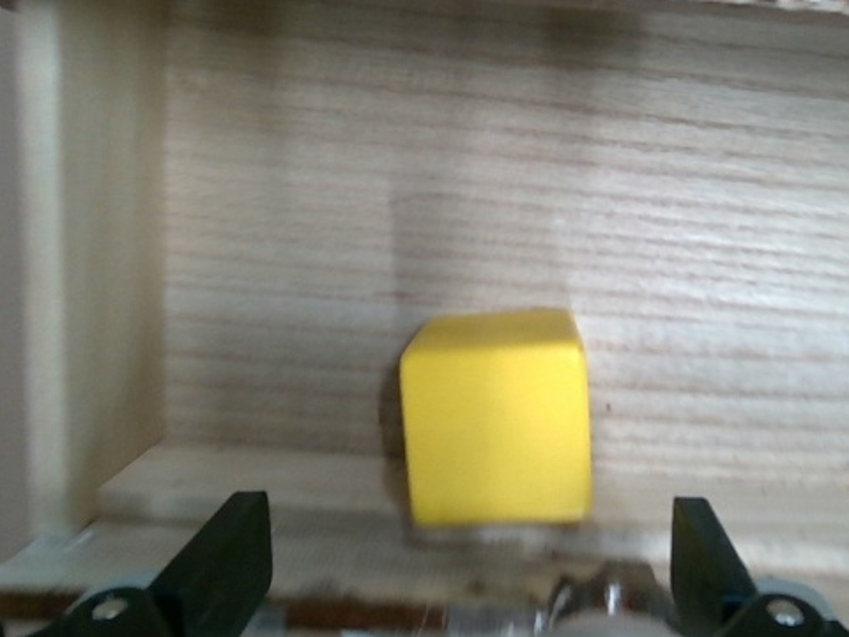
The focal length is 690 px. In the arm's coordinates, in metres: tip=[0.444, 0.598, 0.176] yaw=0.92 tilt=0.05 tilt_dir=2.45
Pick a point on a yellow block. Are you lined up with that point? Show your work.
Yellow block: pixel (492, 384)
Going straight down, the gripper lands at: (481, 480)
Gap right in the picture ~ 0.004 m
Gap up in the picture ~ 0.027 m
Picture right, in the arm's axes = (cos(yaw), sin(yaw)) = (cos(0.92), sin(0.92)) = (0.606, 0.796)
Picture up, in the arm's axes = (-sin(yaw), cos(yaw)) = (-0.796, 0.606)
Move = gap right * picture right + gap up * picture up = 0.004 * (0.606, 0.796) + 0.027 * (-0.796, 0.606) = (-0.019, 0.020) m
New position = tip + move = (0.444, 0.598) + (-0.019, 0.020) = (0.425, 0.618) m
Length of the move = sqrt((-0.019)**2 + 0.020**2) = 0.028 m
Lined up (within 0.02 m)? 0.028 >= 0.02, so no
